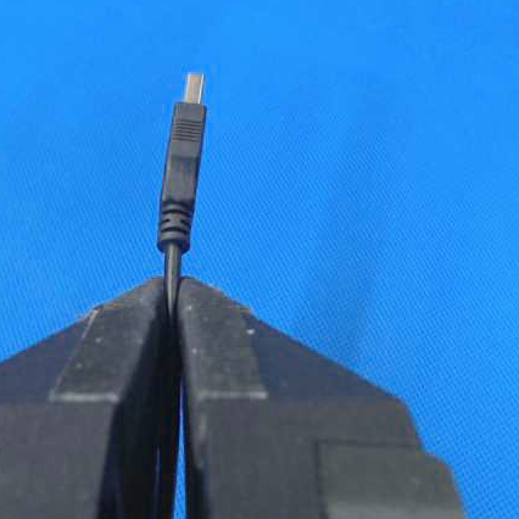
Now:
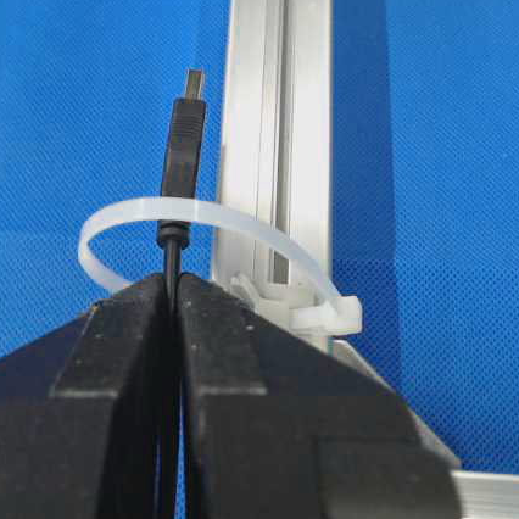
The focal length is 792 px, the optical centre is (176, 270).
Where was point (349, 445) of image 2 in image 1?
on the gripper
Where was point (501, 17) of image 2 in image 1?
out of view
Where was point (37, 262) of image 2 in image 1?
out of view
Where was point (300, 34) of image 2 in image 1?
out of view
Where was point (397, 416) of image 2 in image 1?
on the gripper
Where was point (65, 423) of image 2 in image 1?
on the gripper
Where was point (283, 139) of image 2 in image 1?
out of view
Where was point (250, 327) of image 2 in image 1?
on the gripper
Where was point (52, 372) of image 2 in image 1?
on the gripper
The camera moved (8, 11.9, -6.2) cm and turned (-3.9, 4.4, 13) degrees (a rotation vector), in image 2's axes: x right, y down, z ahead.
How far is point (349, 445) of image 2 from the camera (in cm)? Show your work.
Same point in image 1: it moves with the camera, so can't triangulate
Estimated depth ≈ 7.1 cm
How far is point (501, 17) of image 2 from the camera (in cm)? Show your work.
Same point in image 1: out of view, so can't triangulate
Estimated depth ≈ 26.2 cm
